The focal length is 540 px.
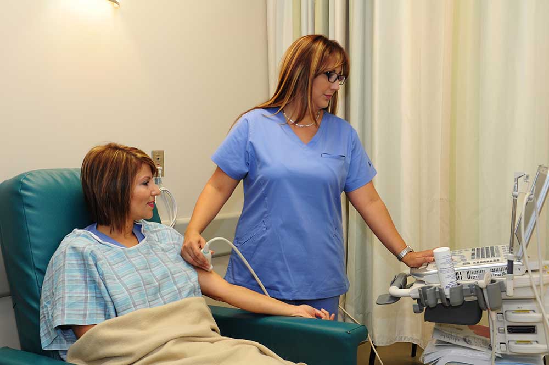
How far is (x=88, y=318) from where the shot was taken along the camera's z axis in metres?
1.31

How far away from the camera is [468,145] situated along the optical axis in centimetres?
218

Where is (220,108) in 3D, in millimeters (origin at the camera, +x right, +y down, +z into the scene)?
(-247, -340, 2479)

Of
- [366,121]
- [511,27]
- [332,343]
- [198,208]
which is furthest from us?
[366,121]

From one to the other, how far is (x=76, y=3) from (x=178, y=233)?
3.04 ft

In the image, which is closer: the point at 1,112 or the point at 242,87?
the point at 1,112

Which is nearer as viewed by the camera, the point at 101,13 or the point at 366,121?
the point at 101,13

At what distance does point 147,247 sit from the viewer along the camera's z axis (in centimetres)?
155

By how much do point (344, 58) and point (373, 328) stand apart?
1.22m

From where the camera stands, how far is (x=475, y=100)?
2162 mm

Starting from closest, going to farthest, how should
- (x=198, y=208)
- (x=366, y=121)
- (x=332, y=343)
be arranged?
(x=332, y=343) < (x=198, y=208) < (x=366, y=121)

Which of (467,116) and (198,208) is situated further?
(467,116)

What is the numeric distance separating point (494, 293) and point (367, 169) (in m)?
0.67

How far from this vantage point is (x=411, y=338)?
7.49 ft

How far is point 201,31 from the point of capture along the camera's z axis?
238 centimetres

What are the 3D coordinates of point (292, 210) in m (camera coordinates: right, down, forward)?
(0.06, 0.09, 1.68)

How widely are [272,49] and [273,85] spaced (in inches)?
7.1

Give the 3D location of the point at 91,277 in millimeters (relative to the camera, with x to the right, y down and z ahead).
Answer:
(-461, 238, 1354)

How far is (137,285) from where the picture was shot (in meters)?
1.42

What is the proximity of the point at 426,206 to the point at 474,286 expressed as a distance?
0.94 metres

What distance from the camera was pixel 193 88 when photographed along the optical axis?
2352 millimetres

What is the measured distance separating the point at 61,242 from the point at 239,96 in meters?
1.35

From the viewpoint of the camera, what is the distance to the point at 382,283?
7.66 feet
